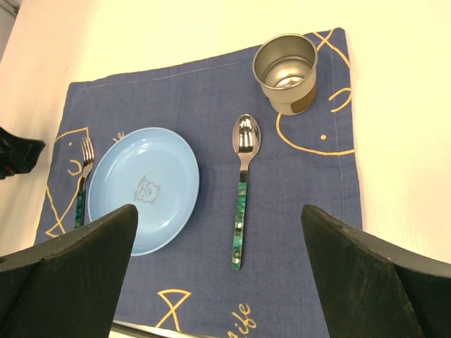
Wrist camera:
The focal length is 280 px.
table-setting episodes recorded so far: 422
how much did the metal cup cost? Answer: I can't tell the cup's price from the photo.
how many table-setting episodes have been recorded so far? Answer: 422 episodes
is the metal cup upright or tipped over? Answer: The metal cup is standing upright.
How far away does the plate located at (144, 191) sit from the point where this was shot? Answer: 17.3in.
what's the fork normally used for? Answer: It's normally used for picking up and eating food.
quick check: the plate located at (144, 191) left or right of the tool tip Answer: Left.
